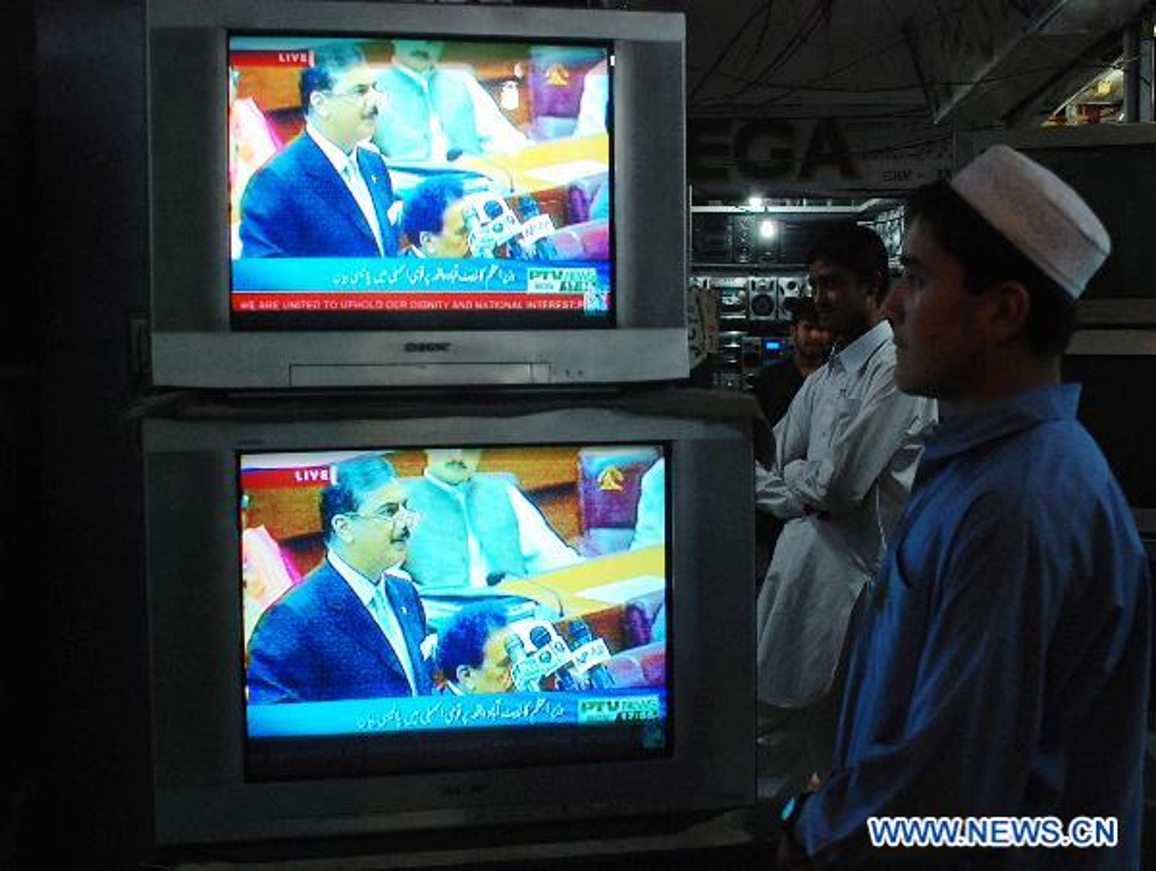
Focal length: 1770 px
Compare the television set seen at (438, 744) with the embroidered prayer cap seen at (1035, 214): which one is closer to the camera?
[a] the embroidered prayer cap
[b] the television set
a
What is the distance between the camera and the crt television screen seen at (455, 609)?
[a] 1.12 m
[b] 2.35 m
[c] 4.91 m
b
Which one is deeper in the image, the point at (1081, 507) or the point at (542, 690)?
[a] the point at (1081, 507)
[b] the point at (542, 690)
b
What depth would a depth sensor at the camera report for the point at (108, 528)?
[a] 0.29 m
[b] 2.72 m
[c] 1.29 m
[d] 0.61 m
b
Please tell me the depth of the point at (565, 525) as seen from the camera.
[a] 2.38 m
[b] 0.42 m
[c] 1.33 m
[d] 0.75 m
a
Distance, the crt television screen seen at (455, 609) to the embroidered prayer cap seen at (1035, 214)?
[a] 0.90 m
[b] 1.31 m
a
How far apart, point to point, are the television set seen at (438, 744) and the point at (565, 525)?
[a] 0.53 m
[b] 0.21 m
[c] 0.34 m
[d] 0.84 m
c
